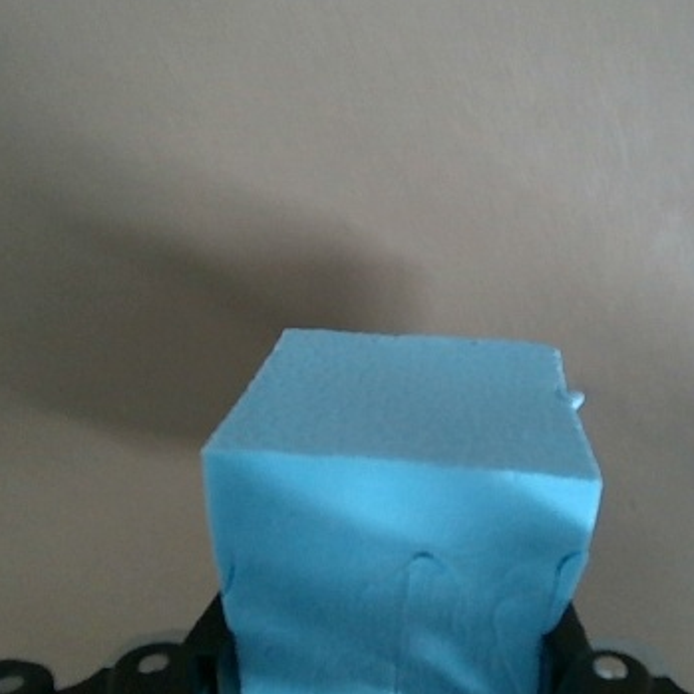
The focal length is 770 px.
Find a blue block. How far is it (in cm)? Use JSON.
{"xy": [404, 486], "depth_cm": 11.3}
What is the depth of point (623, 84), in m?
0.208
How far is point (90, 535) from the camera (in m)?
0.227
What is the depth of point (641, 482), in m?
0.255
